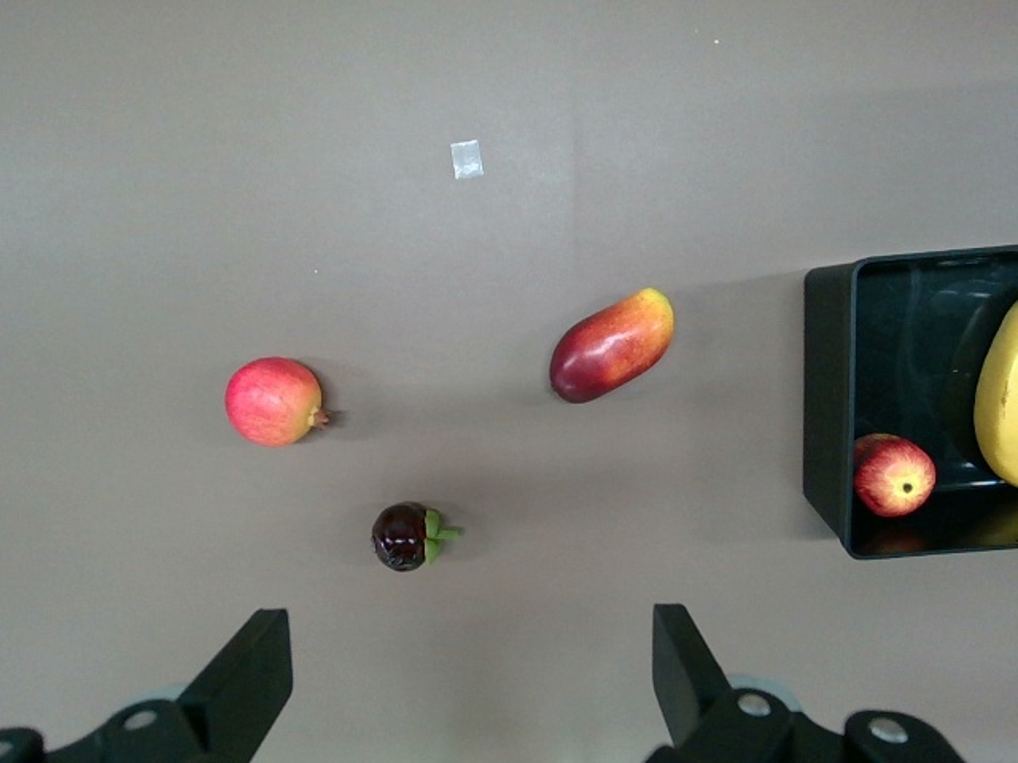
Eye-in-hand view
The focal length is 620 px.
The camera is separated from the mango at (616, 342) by 50.1 cm.
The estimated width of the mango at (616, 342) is 6.2 cm.
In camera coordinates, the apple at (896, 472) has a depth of 51.6 cm.
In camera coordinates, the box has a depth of 55.3 cm.
